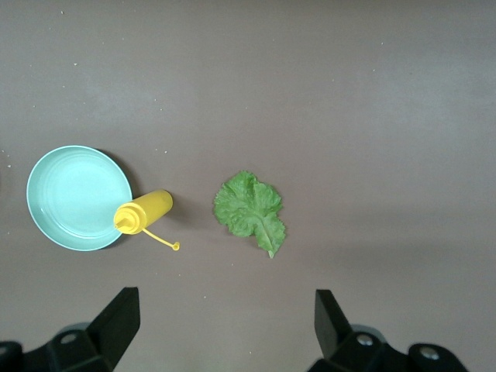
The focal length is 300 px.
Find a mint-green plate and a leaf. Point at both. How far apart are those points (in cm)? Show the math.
Mint-green plate: pixel (78, 187), depth ~ 56.7 cm
Leaf: pixel (246, 204), depth ~ 55.3 cm
Difference across the image ~ 32.2 cm
Depth difference = 56.7 - 55.3 = 1.4 cm
Total distance = sqrt(difference across the image**2 + depth difference**2) = sqrt(32.2**2 + 1.4**2) = 32.2 cm
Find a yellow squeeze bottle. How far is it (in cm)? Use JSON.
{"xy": [138, 213], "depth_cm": 41.9}
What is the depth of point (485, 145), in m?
0.531
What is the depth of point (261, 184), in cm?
54.4
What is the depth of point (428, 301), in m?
0.578
